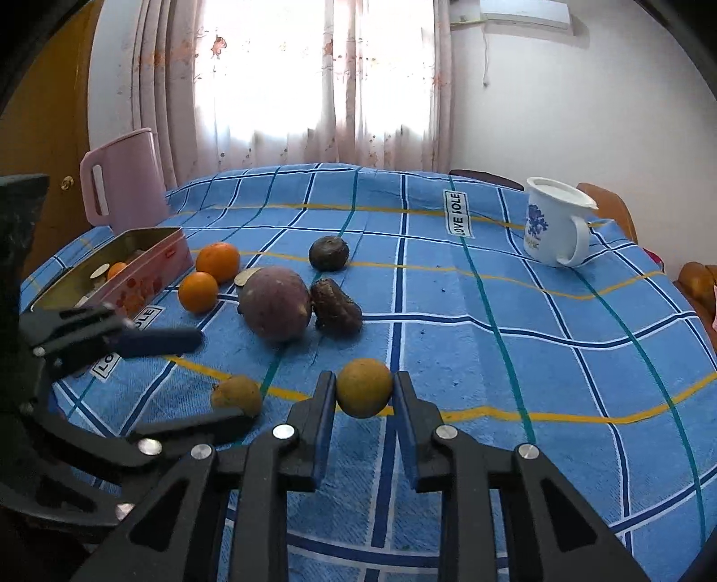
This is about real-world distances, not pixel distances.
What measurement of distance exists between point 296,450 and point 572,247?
351mm

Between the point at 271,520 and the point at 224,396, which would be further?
the point at 224,396

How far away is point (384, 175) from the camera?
393 millimetres

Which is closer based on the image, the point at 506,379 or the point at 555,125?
the point at 506,379

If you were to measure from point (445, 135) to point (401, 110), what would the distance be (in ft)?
1.849

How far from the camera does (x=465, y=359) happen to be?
0.163 metres

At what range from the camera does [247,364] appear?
166 millimetres

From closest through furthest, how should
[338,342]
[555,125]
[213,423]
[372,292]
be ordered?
[213,423], [338,342], [372,292], [555,125]

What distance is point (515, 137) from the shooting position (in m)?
1.708

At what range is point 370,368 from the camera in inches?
4.49

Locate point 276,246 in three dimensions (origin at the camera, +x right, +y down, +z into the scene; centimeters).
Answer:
(-9.9, -7.1, 30.2)

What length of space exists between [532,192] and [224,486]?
0.374 m

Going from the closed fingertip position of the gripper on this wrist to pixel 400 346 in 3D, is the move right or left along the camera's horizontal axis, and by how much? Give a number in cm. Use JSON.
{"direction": "right", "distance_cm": 2.4}

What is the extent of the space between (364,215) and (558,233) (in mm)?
262

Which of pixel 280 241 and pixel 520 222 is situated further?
pixel 520 222

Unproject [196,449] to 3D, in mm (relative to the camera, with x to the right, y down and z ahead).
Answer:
(-50, 43, 64)

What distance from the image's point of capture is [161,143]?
2.343 ft

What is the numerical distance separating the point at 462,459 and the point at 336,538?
0.072 m

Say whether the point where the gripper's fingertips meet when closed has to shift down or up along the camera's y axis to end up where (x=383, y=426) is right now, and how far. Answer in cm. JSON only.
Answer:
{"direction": "down", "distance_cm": 2.4}

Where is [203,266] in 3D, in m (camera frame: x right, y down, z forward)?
(-0.149, -0.040, 0.227)

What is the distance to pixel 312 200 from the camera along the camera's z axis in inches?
16.05

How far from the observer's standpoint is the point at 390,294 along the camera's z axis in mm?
224

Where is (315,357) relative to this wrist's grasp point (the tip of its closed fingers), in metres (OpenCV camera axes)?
(-0.031, -0.005, 0.044)

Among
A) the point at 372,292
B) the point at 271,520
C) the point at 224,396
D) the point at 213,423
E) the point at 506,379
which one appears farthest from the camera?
the point at 372,292

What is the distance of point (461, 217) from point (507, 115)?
2.246 metres

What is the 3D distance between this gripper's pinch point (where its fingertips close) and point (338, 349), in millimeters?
53

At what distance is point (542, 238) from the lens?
278 millimetres
